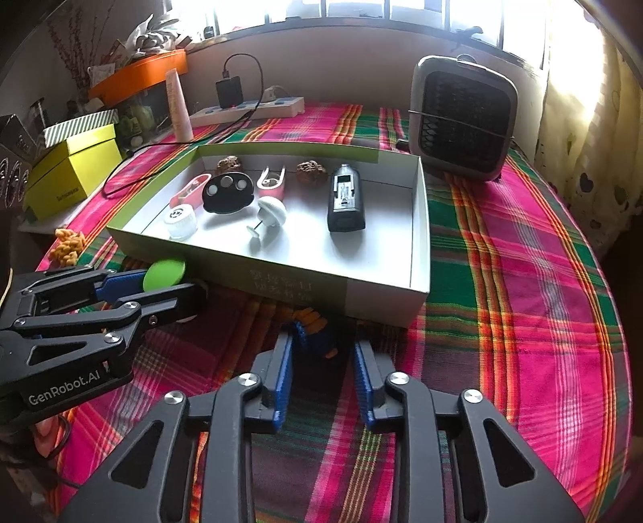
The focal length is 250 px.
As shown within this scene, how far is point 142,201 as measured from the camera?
0.597 feet

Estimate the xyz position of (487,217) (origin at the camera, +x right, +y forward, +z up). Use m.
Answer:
(0.156, 0.189, 0.048)

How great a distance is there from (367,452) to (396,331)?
0.066 m

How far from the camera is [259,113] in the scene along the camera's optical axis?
381 millimetres

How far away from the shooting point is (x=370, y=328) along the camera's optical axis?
0.131 metres

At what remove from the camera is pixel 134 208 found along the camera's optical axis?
175 mm

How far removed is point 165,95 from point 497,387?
758mm

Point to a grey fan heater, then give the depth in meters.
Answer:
(462,117), 0.181 meters

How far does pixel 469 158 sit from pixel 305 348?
24.5cm

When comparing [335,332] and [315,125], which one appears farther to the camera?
[315,125]

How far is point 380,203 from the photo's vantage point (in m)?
0.198

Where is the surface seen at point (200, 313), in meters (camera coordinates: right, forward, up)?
(-0.074, 0.140, -0.027)

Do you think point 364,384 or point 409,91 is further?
point 409,91

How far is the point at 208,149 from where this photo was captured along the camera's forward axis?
0.235 m

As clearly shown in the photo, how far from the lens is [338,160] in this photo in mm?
214

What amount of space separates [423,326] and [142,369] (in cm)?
17.2

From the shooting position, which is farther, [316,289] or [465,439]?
[316,289]

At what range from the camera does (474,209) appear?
19.6 cm

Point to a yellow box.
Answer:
(68,173)
